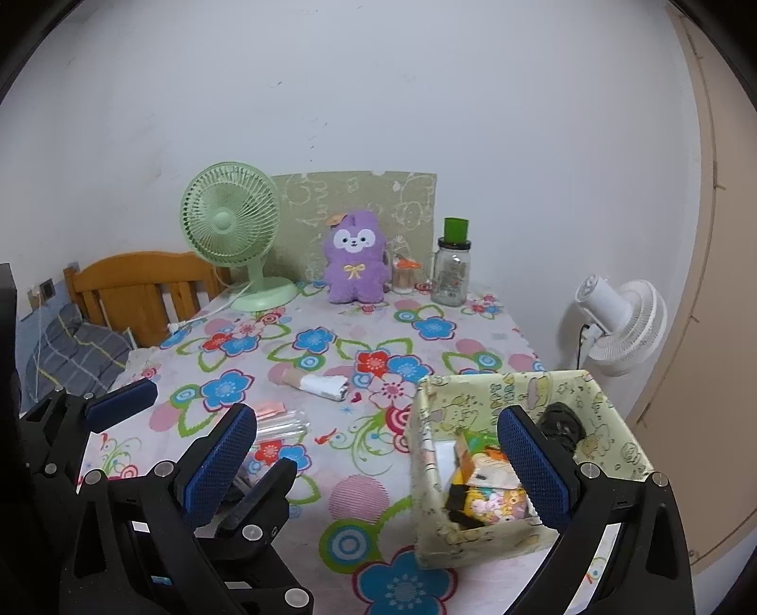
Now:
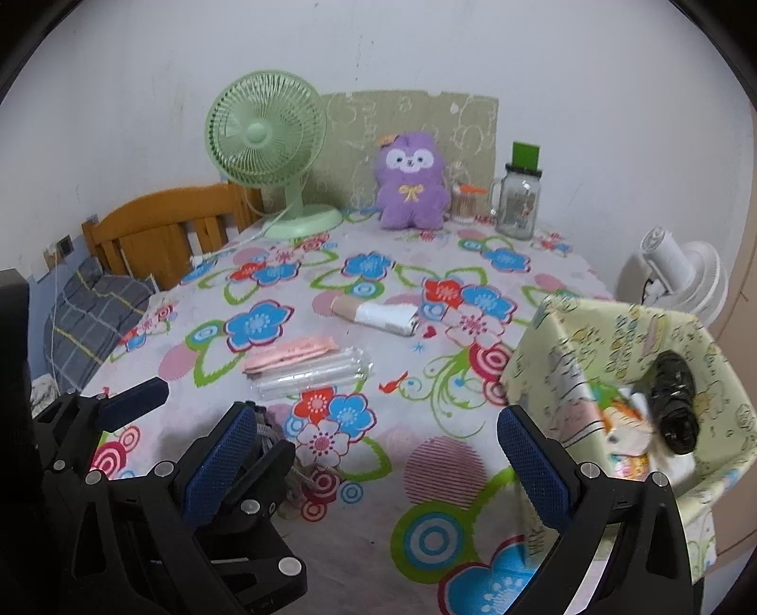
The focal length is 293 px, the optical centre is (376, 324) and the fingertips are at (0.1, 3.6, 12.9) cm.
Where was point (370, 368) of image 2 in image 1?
[308, 426]
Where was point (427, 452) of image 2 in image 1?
[346, 485]
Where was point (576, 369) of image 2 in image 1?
[425, 430]
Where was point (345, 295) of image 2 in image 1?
[293, 367]
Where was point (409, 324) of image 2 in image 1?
[339, 392]
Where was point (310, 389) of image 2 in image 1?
[265, 440]
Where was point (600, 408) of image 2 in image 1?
[470, 453]
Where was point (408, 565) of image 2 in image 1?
[330, 560]
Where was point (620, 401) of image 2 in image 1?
[495, 448]
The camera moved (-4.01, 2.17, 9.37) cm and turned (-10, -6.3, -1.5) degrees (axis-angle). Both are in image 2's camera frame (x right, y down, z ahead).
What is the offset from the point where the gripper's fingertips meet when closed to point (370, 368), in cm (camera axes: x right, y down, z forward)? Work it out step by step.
Match in image 1: (308, 426)
Lens distortion: too large to triangulate
Estimated depth ~ 26.3 cm
Right of the camera = (x - centre x) * depth / focal length = (370 - 376) * 26.3 / 293 = -0.5 cm
Down from the camera = (y - centre y) * depth / focal length = (368 - 324) * 26.3 / 293 = 3.9 cm
From the fingertips = (right, down, depth) - fingertips = (-0.5, 3.9, 26.3) - (0.1, 3.6, 12.9) = (-0.6, 0.3, 13.4) cm
Is that point where the fingertips would close? no
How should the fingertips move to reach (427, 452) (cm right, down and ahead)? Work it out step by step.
Match in image 1: (346, 485)
Lens distortion: too large to triangulate
Estimated depth ~ 19.4 cm
Right of the camera ~ 3.7 cm
Down from the camera ~ 9.3 cm
From the fingertips = (right, down, depth) - fingertips = (3.7, 9.3, 19.4) - (0.1, 3.6, 12.9) = (3.6, 5.7, 6.5) cm
Is that point where the fingertips would close? no
